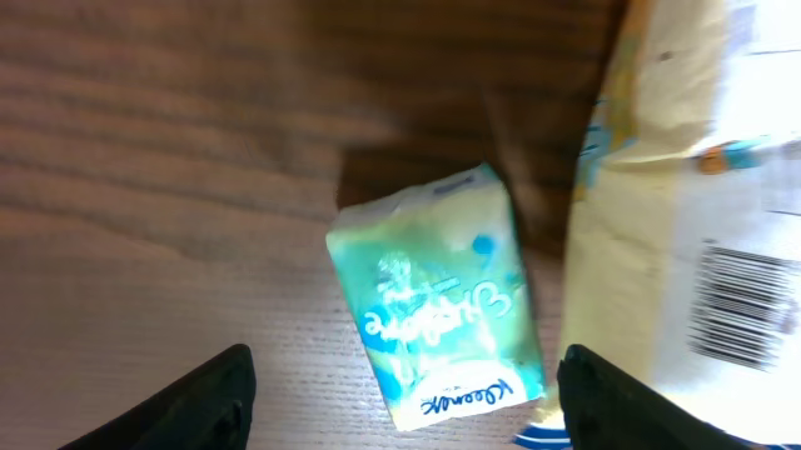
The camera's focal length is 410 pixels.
(1) Approach-axis distance from fingertips to the green packet located at x=423, y=249, please.
Solution: About 1.6 cm.
(2) Which way must you shift to be aligned with the barcode strip located at x=746, y=285: left or right?
Solution: Right.
(3) The white printed packet located at x=685, y=245 — how much sideways and how much up or down to line up?
Solution: Right 6.7 cm, up 2.6 cm.
(4) In gripper-forward terms, how far away is the white printed packet located at x=685, y=245 from the tips?
Solution: About 1.3 cm.
(5) Gripper aimed at the green packet located at x=423, y=249, within 1 cm?
Solution: No.
